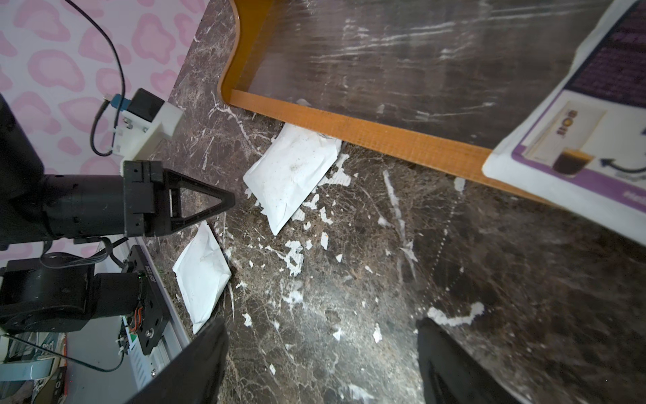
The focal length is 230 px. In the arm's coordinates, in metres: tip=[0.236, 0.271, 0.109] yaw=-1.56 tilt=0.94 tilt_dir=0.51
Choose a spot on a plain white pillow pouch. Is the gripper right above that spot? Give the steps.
Plain white pillow pouch: at (297, 160)
Where the gripper would land: (392, 311)
Offset right in the image ≈ -0.092 m
Offset up in the image ≈ 0.142 m
Image right, in the arm's axes = (cos(yaw), sin(yaw)) = (cos(-1.56), sin(-1.56)) = (0.011, -1.000)
Image up, in the arm's axes = (-sin(yaw), cos(yaw)) = (1.000, 0.011)
Move = offset right × image right + offset up × image up = -0.092 × (0.011, -1.000) + 0.142 × (1.000, 0.011) = (0.141, 0.094) m
New position = tip + move = (0.236, 0.271) + (0.141, 0.094) = (0.377, 0.365) m
Distance to move = √(0.141² + 0.094²) = 0.169 m
Lined up (within 0.02 m)? 0.169 ≥ 0.02, so no
